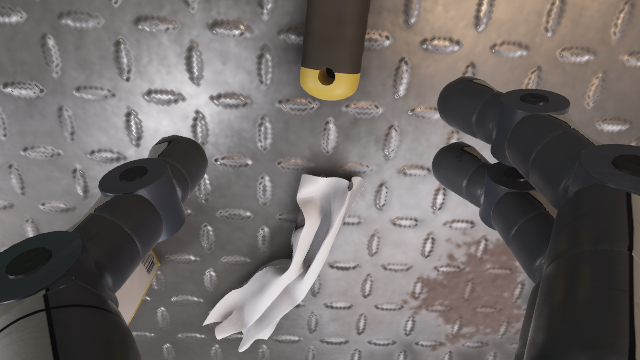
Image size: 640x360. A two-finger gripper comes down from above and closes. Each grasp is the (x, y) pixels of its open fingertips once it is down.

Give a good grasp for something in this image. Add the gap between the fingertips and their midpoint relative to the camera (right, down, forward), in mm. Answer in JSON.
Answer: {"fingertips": [[253, 248], [321, 281]], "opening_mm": 57, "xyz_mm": [-23, 62, 275]}

